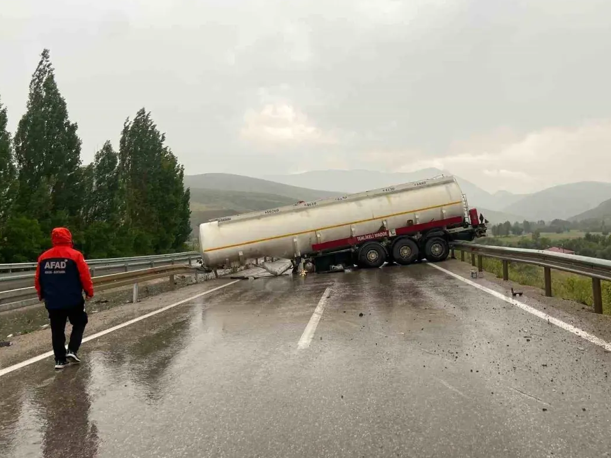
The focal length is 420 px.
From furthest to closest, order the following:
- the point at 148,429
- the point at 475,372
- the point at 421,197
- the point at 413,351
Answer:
the point at 421,197 → the point at 413,351 → the point at 475,372 → the point at 148,429

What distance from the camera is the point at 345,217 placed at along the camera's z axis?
58.6ft

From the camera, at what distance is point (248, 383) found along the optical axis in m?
4.23

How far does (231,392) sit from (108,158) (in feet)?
122

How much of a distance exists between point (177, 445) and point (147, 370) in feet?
6.86

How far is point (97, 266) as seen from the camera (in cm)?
1713

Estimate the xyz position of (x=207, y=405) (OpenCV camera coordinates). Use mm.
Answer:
(-888, 1600, 3727)

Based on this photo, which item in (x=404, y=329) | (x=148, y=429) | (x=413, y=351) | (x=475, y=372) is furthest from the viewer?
(x=404, y=329)

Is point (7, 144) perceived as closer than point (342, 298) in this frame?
No

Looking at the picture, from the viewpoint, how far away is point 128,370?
4942 mm

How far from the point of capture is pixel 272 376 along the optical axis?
441cm

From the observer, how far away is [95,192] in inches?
1379

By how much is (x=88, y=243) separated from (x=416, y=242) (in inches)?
1018

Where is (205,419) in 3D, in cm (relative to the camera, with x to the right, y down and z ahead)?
(-84, 159, 345)

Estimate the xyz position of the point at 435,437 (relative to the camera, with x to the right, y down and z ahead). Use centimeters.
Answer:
(93, 150, 294)

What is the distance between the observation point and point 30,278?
14299 mm

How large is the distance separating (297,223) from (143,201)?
2883 cm

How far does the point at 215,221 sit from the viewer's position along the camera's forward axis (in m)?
17.5

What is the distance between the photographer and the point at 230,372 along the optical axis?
4643 mm

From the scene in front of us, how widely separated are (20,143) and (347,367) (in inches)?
1356

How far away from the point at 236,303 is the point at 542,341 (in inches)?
266

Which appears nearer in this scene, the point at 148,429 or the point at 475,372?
the point at 148,429

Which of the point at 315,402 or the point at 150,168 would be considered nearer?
the point at 315,402
